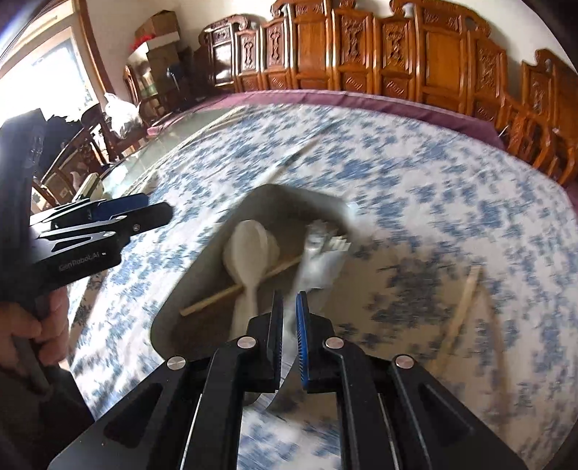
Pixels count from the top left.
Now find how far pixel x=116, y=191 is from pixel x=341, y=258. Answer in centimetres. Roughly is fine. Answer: They're about 60 cm apart.
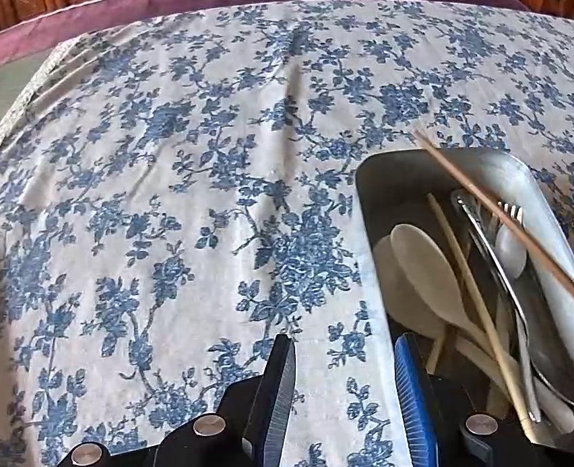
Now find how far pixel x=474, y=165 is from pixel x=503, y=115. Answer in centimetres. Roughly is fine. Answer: They're about 15 cm apart.
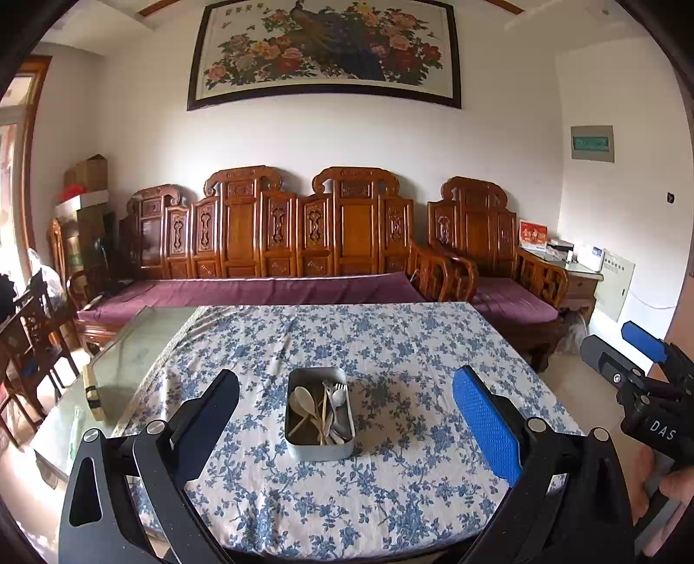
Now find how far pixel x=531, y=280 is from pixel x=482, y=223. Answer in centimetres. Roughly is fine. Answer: They're about 50 cm apart.
